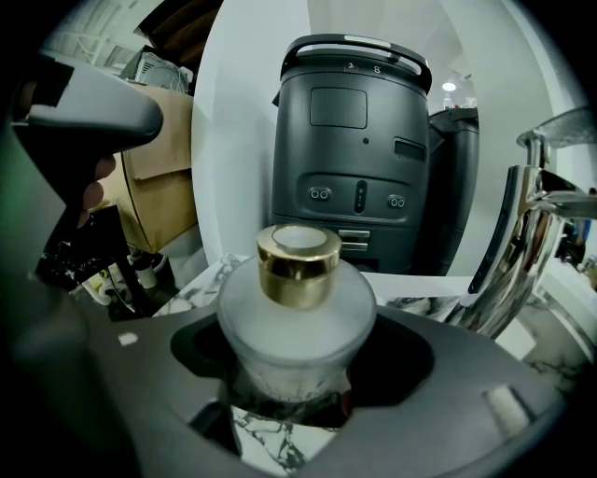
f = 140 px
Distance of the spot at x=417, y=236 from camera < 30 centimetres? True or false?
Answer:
false
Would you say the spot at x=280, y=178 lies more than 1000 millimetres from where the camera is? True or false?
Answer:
false
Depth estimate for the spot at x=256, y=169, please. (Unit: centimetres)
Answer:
59.3
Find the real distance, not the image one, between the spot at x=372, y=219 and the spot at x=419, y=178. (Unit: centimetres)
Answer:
20.2
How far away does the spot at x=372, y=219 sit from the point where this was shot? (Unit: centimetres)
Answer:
39.6
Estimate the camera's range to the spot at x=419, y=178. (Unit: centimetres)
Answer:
34.0
